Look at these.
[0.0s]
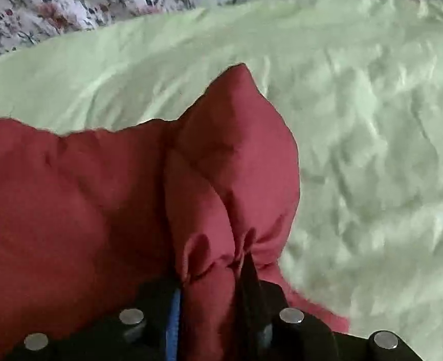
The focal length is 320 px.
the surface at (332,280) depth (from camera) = 17.3 cm
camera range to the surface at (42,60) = 33.8 cm
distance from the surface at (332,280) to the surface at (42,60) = 39.9 cm
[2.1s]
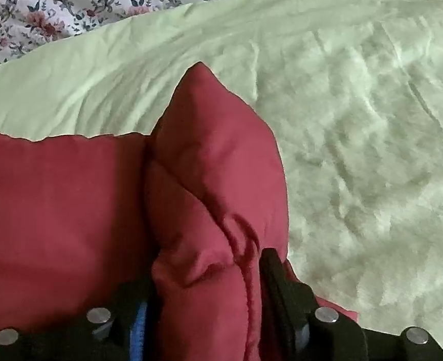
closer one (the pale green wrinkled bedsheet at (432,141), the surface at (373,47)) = the pale green wrinkled bedsheet at (432,141)
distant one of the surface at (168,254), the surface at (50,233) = the surface at (50,233)
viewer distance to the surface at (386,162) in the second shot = 18.5 cm
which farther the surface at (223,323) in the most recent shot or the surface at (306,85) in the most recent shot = the surface at (306,85) in the most recent shot
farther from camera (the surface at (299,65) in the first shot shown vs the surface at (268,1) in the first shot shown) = the surface at (268,1) in the first shot shown
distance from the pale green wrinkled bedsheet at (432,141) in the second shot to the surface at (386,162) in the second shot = 4.3 cm
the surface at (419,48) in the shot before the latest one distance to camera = 27.4 cm
